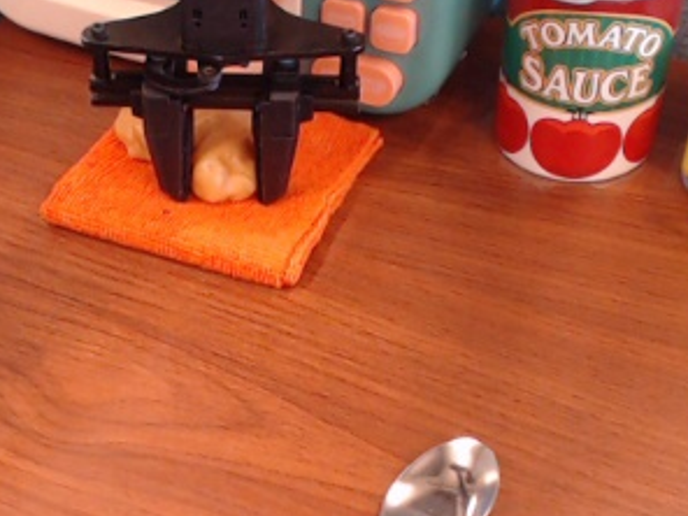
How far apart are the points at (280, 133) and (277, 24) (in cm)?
3.9
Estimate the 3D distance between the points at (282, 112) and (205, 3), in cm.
5.0
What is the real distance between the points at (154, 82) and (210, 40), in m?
0.029
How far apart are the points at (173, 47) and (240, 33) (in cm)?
2.6
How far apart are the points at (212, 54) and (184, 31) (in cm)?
1.3
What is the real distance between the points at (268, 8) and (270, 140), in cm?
5.0
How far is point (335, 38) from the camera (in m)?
0.512
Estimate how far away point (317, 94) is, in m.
0.523
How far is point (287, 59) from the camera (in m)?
0.522
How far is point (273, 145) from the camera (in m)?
0.528
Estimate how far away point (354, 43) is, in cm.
51.0
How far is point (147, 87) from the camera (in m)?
0.516
